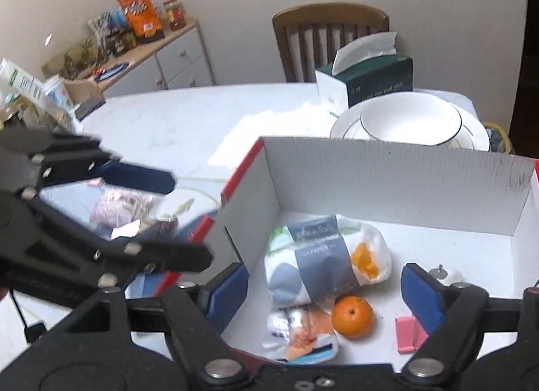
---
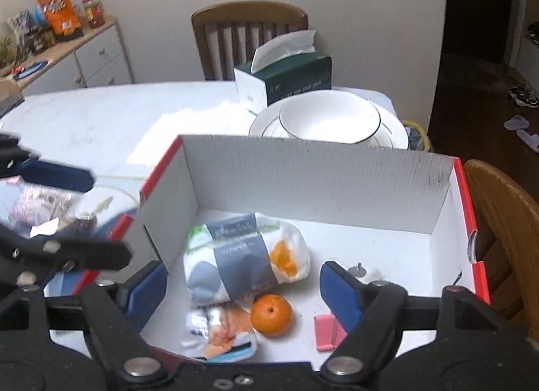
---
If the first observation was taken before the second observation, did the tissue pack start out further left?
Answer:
No.
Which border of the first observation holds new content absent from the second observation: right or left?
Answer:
Left.
